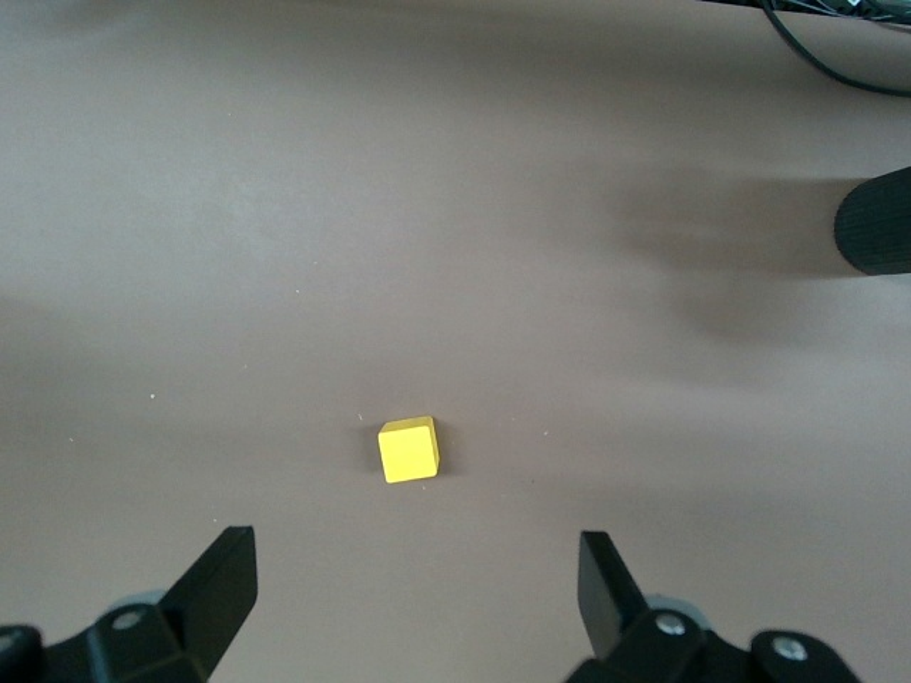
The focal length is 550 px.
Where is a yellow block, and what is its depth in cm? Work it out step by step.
Pixel: (409, 451)
Endpoints: (404, 421), (413, 478)
Size in the image = √((413 - 404)² + (478 - 421)²) = 58 px
Actual size ≈ 5.5 cm
Depth = focal length · actual size / size in the image = 550 · 5.5 / 58 = 52.2 cm
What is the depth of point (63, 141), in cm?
55.2
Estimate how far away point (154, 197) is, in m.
0.554
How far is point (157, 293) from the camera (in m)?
0.562
